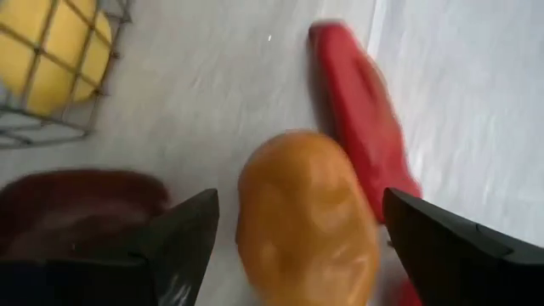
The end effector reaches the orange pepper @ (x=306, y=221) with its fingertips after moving 0.2 cm right, 0.9 cm down and 0.0 cm back.
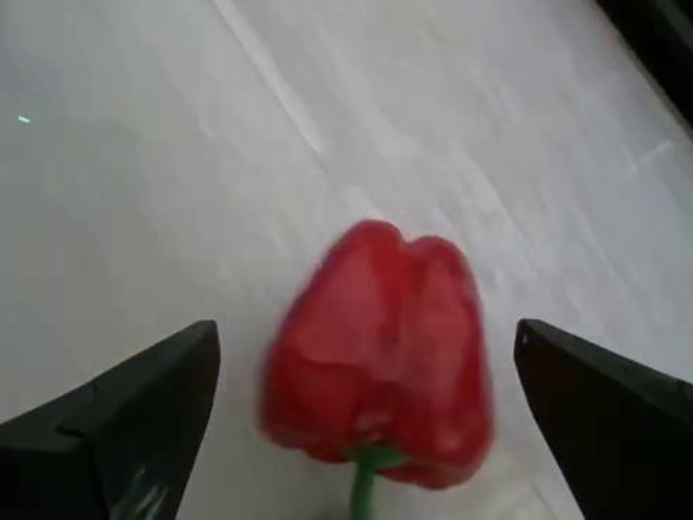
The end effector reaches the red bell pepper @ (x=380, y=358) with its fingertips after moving 0.4 cm right, 1.0 cm down and 0.9 cm forward.
